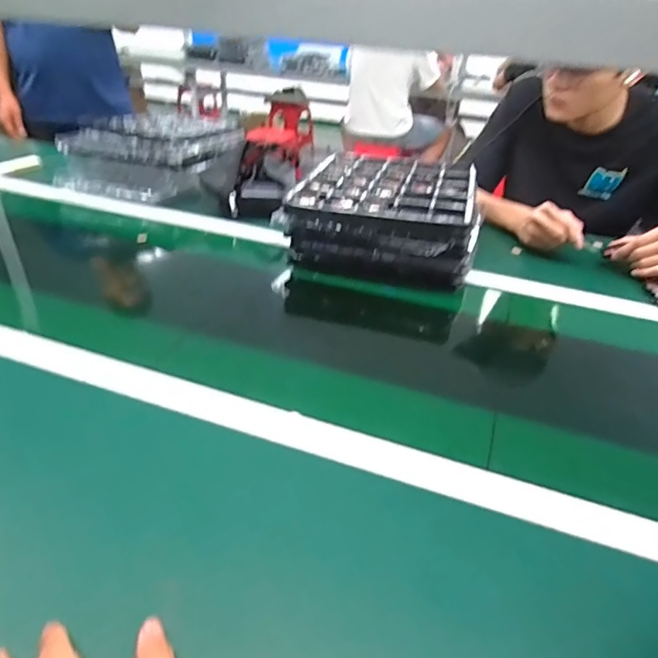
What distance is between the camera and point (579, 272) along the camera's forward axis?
895 mm

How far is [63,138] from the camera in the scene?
108.4 cm

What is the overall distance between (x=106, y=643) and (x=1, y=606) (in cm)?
9.9

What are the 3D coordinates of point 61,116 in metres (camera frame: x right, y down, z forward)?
(-0.925, -0.736, 1.722)

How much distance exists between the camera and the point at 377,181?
91.8 centimetres

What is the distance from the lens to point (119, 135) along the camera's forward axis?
109.5cm

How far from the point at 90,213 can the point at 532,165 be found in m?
1.03

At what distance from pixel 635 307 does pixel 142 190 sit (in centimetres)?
95.5

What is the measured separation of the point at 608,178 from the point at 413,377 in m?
0.67

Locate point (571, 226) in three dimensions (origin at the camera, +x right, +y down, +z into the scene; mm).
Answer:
(450, -190, 887)

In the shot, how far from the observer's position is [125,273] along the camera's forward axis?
2.00 meters

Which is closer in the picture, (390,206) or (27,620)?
(27,620)

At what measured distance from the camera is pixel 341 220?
0.81 metres

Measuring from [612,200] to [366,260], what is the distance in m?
0.75

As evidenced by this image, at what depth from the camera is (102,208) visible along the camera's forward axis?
1056mm

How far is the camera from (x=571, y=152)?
3.617ft

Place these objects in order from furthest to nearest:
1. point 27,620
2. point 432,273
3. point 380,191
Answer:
point 380,191, point 432,273, point 27,620

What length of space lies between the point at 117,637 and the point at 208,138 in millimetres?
1012

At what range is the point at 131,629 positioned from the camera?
0.37 meters

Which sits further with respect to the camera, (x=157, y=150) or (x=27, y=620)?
(x=157, y=150)

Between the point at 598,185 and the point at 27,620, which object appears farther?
the point at 598,185

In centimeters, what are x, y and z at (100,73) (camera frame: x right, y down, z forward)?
(-78.5, -88.0, 169.6)

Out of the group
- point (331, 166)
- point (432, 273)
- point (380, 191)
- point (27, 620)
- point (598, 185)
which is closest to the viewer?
point (27, 620)
